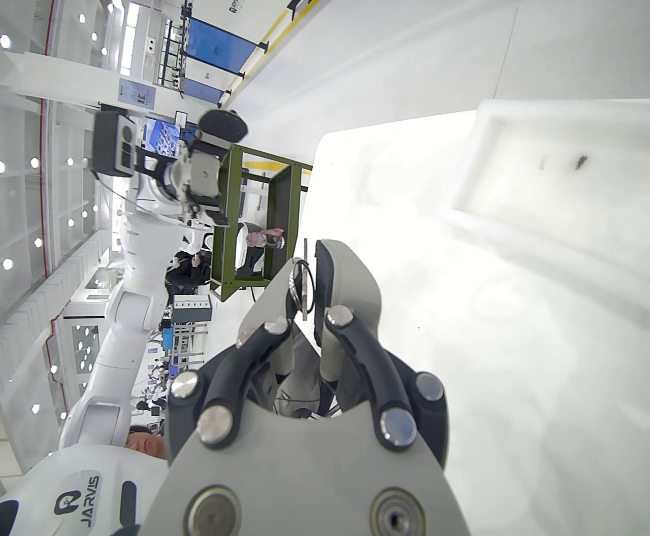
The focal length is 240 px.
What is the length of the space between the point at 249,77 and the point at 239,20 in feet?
3.56

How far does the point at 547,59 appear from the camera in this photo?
71.6cm

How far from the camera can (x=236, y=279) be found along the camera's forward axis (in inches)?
42.58

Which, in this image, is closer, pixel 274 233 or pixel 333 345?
pixel 333 345

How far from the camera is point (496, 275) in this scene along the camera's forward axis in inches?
12.50

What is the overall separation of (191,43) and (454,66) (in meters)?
3.72

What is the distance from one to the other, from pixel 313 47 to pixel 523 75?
2147 mm

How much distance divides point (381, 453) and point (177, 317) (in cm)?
478.2

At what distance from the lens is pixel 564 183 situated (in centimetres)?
24.7

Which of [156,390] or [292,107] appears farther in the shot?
[156,390]

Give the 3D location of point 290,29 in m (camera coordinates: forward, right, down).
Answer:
(2.522, -0.275, -2.521)

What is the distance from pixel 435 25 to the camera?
1.10 metres

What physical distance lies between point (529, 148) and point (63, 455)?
31.20 inches

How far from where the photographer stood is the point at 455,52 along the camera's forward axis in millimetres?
1010

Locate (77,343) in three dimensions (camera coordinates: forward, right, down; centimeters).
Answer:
(479.6, -496.1, 176.0)

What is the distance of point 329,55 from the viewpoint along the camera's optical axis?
196.7cm

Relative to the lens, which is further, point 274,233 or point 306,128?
point 306,128

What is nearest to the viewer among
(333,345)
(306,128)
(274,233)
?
(333,345)

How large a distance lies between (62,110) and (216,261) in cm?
577.7

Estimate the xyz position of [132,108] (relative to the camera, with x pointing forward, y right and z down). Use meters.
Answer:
(4.736, -3.746, -3.089)

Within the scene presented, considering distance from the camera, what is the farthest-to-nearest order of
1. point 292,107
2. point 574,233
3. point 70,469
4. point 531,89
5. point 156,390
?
1. point 156,390
2. point 292,107
3. point 531,89
4. point 70,469
5. point 574,233

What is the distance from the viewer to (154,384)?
180.74 inches

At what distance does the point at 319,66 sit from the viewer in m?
2.10
